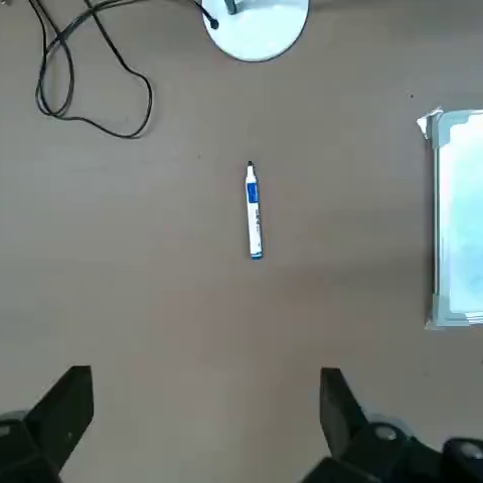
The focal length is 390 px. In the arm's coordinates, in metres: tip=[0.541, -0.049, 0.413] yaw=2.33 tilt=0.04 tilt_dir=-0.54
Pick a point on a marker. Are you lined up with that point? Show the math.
Marker: pixel (251, 180)
Going straight down, the gripper lands at: (238, 243)
Gap right in the picture ≈ 0.018 m
Gap up in the picture ≈ 0.087 m
Picture right, in the arm's axes = (cos(yaw), sin(yaw)) = (cos(2.33), sin(2.33)) = (-0.688, 0.725)
Picture up, in the arm's axes = (-sin(yaw), cos(yaw)) = (-0.725, -0.688)
Move = gap right · picture right + gap up · picture up = 0.018 · (-0.688, 0.725) + 0.087 · (-0.725, -0.688) = (-0.075, -0.047) m
Target = tip + move = (0.541, -0.049) + (-0.075, -0.047) = (0.466, -0.096) m
Length of the move = √((-0.075)² + (-0.047)²) = 0.089 m
Lined up (within 0.02 m)? 0.089 ≥ 0.02, so no
